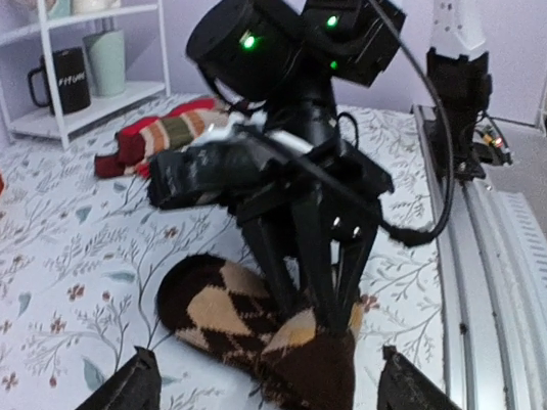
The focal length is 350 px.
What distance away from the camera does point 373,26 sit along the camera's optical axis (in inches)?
8.95

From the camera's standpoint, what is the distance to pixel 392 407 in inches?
3.20

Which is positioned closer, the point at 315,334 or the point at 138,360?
the point at 138,360

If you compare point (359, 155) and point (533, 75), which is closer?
point (359, 155)

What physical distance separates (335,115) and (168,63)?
635 millimetres

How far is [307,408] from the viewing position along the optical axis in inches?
6.88

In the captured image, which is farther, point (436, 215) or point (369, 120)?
point (369, 120)

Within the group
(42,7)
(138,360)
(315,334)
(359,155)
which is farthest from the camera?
(42,7)

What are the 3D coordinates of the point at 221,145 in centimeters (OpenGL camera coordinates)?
(-2.5, 2.8, -16.2)

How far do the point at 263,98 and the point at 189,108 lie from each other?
36.6cm

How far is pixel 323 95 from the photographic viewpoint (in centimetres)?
24.2

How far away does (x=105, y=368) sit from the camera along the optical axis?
191mm

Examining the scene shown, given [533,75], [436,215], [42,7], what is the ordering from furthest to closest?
[533,75] > [42,7] > [436,215]

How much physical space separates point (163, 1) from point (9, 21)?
34.1 centimetres

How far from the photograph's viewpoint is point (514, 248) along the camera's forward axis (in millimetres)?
278

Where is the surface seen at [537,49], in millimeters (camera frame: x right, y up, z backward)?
(519, 299, -501)

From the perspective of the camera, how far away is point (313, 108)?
0.769ft

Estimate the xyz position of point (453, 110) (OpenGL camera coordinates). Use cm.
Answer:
(24.5, 12.6, -42.0)

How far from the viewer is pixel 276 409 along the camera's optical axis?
17.5cm

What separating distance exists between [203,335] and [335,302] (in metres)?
0.08

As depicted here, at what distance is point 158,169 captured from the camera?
0.15 m

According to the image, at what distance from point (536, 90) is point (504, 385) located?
25.13 inches

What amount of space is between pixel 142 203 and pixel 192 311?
0.602 ft
